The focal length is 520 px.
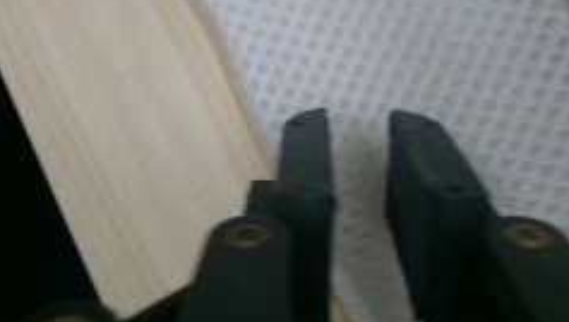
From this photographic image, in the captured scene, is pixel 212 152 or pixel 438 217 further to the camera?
pixel 212 152

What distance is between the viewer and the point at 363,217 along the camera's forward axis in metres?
0.100

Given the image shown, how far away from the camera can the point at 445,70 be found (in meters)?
0.115

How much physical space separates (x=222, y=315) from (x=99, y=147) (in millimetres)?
86

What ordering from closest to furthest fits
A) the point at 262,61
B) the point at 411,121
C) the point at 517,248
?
the point at 517,248 → the point at 411,121 → the point at 262,61

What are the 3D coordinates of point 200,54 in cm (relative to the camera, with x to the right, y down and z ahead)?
(-2.0, -2.6, 12.8)

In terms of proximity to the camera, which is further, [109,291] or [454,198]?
[109,291]

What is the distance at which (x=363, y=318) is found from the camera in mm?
119

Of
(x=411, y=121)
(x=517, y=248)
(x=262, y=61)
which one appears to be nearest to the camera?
(x=517, y=248)

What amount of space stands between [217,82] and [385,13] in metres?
0.044

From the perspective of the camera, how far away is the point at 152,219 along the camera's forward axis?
12.9cm

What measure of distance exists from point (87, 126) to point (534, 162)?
103 mm

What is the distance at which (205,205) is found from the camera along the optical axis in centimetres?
12.6

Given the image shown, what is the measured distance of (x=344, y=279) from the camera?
11.2 centimetres

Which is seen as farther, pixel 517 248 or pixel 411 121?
pixel 411 121

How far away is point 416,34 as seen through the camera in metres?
0.119

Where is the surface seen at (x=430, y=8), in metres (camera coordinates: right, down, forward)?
(0.034, -0.036, 0.118)

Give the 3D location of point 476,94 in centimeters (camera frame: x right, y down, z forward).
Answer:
(4.2, -1.4, 11.1)

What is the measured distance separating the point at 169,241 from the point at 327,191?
0.065 metres

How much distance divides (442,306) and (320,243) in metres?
0.020

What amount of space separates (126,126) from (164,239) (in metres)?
0.029

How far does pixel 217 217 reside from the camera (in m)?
0.126

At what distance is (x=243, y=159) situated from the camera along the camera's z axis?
4.92 inches
